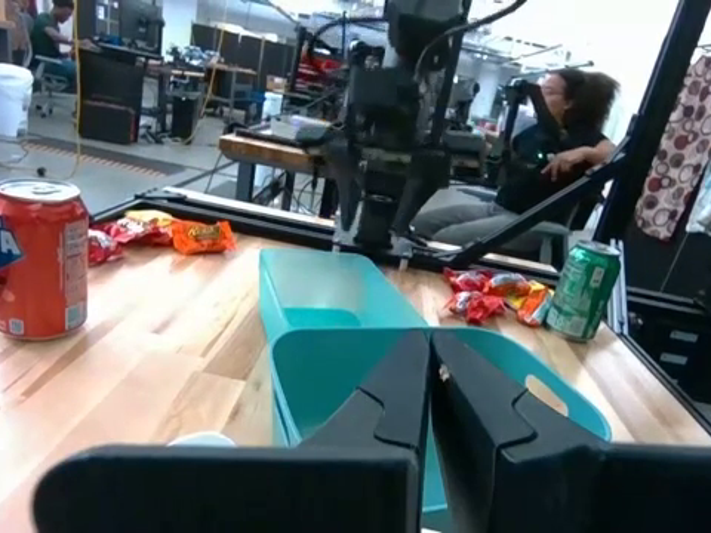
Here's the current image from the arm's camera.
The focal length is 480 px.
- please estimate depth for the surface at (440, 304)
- Approx. 0.647 m
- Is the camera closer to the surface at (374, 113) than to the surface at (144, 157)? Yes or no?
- Yes
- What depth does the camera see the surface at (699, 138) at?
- Approx. 2.962 m
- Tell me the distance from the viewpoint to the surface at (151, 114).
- Approx. 5.618 m
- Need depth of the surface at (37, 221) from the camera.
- Approx. 0.373 m
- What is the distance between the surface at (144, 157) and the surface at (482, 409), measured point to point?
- Approx. 5.467 m
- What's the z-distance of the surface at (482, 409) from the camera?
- Approx. 0.068 m
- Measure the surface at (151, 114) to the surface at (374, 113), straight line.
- Approx. 5.911 m
